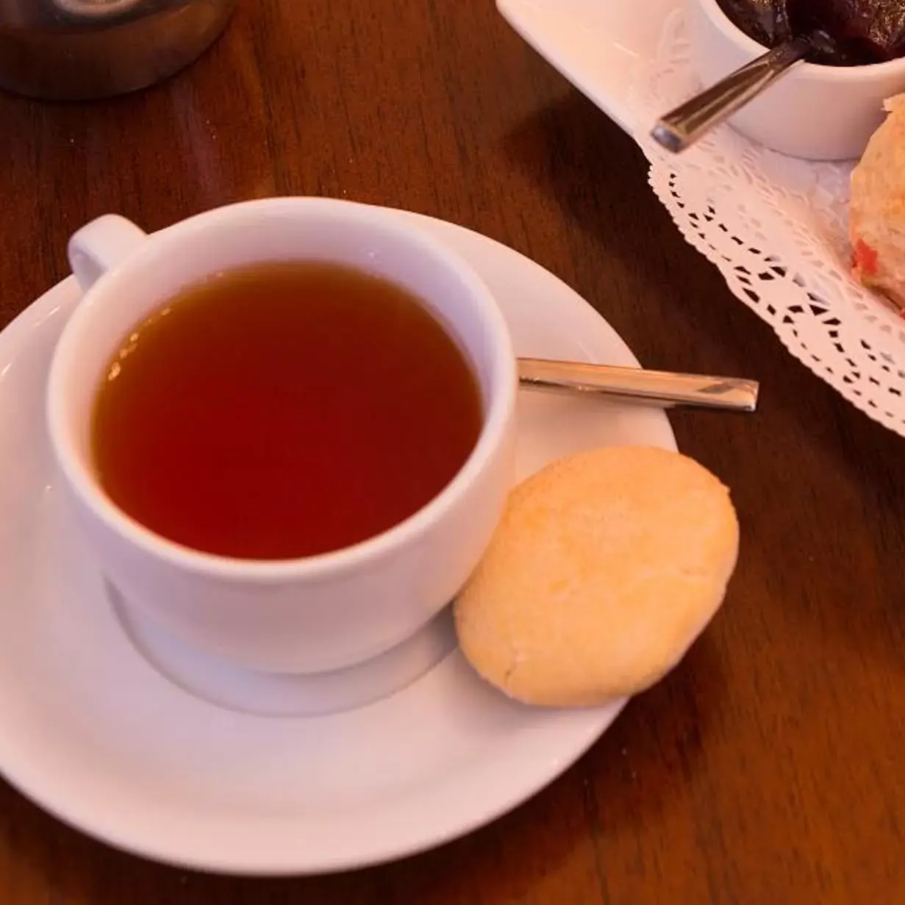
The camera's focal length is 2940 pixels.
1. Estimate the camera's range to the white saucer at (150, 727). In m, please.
roughly 0.530 m
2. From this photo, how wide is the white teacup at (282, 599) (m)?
roughly 0.091 m
